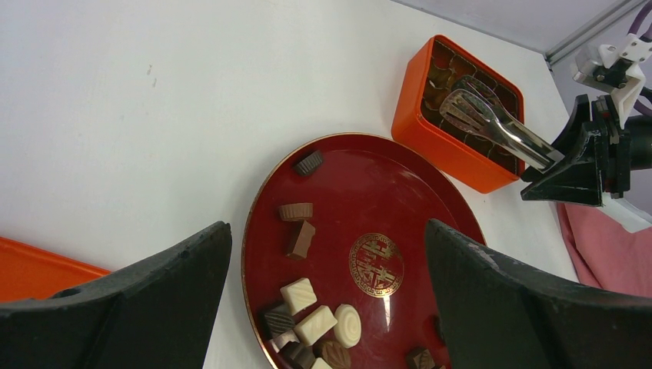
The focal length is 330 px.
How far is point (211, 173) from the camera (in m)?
0.327
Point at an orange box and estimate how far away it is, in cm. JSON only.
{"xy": [442, 151], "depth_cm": 43.4}
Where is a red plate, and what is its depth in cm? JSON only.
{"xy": [361, 184], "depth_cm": 39.5}
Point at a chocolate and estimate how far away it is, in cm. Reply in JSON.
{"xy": [298, 296], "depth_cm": 30.1}
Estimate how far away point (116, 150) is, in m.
0.298
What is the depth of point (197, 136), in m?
0.335
